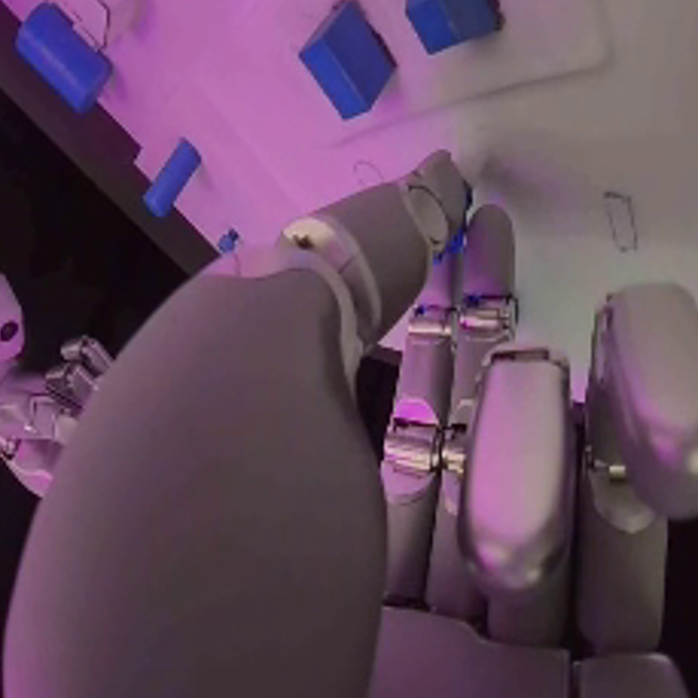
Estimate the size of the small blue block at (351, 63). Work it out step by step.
Real span ≈ 2.2 cm
Opposite edges: (324, 24), (376, 98)
Span in the image = √((376 - 324)² + (98 - 24)²) = 90 px
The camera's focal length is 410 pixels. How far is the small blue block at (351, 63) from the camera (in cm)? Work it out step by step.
Distance = focal length × real span / span in the image = 410 × 2.2 / 90 = 10.0 cm
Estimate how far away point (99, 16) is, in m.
0.140
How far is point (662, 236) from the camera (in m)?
0.102
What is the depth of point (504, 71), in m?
0.091
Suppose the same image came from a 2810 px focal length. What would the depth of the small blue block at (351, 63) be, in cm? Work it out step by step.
Distance = focal length × real span / span in the image = 2810 × 2.2 / 90 = 68.7 cm
